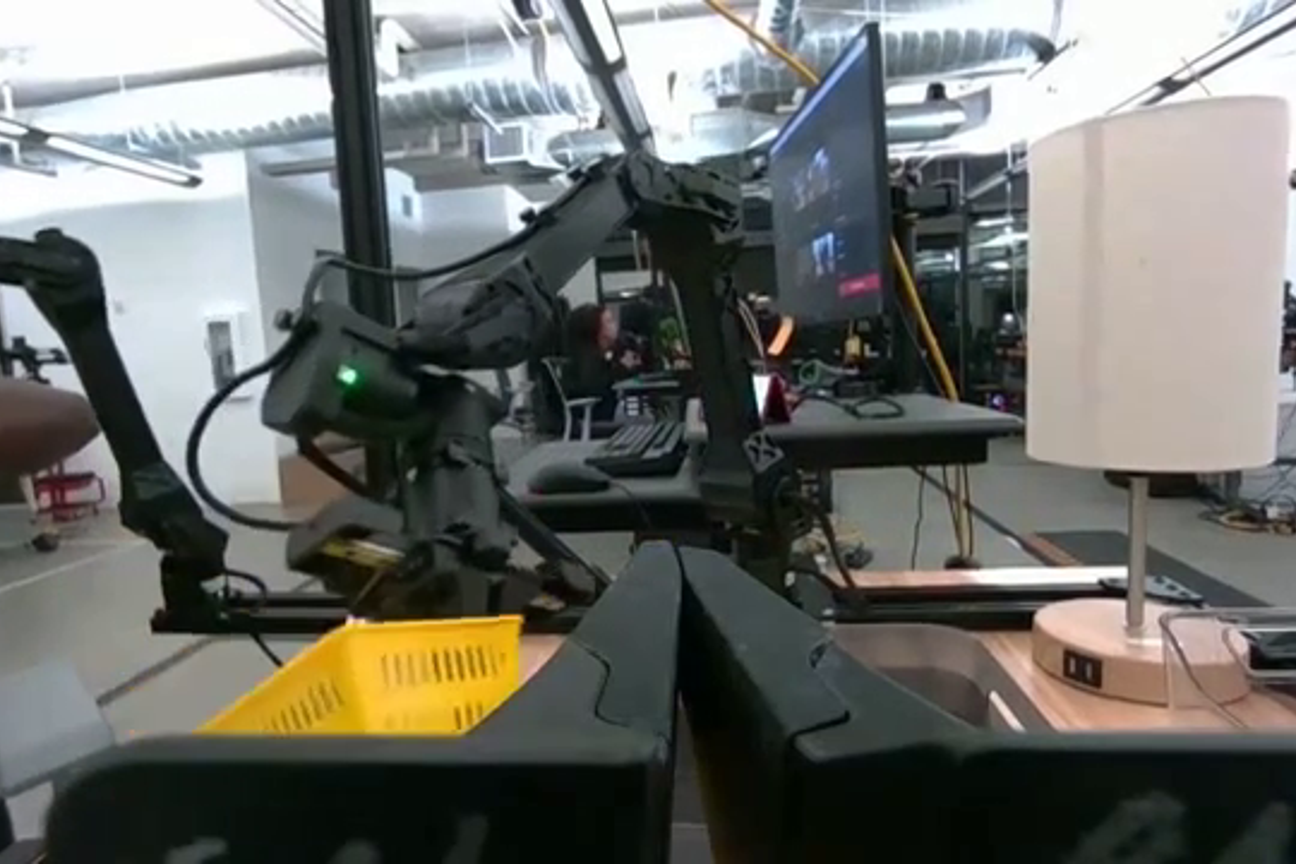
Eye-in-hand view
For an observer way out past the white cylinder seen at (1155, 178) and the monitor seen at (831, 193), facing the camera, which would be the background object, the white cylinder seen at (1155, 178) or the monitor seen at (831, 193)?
the white cylinder
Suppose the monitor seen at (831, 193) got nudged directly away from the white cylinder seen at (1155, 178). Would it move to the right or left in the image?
left
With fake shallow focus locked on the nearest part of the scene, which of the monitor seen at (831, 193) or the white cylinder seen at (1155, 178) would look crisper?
the white cylinder
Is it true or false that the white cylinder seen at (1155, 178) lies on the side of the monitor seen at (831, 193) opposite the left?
true
